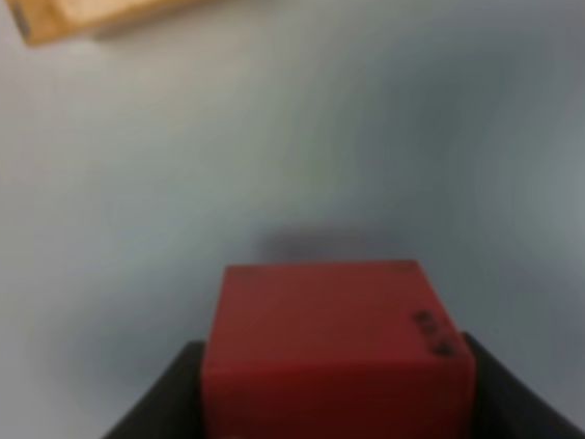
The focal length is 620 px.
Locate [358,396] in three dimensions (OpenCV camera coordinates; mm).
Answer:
(10, 27, 96)

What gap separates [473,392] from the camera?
0.314 feet

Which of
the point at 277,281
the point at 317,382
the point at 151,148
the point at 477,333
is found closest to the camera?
the point at 317,382

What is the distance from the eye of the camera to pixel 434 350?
99 millimetres

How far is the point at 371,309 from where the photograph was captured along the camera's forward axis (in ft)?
0.37

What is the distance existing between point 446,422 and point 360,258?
6.9cm

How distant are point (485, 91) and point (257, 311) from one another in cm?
8.4

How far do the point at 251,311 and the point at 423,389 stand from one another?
0.03m

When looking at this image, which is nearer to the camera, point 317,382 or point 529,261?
point 317,382

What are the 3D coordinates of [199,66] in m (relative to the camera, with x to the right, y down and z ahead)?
(-0.022, -0.036, 0.146)

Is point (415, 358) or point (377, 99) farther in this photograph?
point (377, 99)

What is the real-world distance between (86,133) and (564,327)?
136 millimetres

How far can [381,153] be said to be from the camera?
15.6 centimetres

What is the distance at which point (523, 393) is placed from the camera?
0.09m

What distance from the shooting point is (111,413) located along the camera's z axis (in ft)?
0.55

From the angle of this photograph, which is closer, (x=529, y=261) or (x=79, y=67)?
(x=79, y=67)

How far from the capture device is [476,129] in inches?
6.17

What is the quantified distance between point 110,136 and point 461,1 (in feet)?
0.29

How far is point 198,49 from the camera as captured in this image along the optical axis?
0.14m

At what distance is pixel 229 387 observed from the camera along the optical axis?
0.10 m

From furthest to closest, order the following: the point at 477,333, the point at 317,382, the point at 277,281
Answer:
the point at 477,333 → the point at 277,281 → the point at 317,382

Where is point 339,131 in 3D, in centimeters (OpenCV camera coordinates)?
(1.2, -2.2, 15.3)

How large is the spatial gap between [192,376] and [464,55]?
0.328 feet
